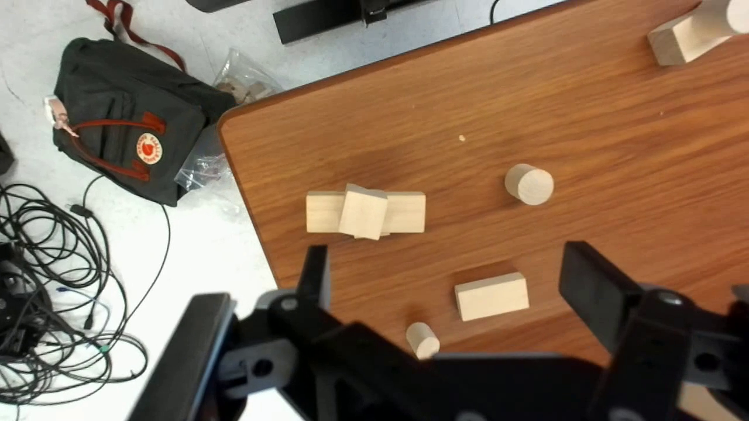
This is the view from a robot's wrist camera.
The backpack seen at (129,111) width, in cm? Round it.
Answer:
Maybe 29 cm.
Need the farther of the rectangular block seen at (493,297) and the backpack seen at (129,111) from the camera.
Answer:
Looks like the backpack.
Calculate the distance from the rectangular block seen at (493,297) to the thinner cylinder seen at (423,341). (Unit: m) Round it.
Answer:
Straight line: 0.07 m.
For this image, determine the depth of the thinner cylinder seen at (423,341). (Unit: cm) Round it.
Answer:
39 cm, roughly.
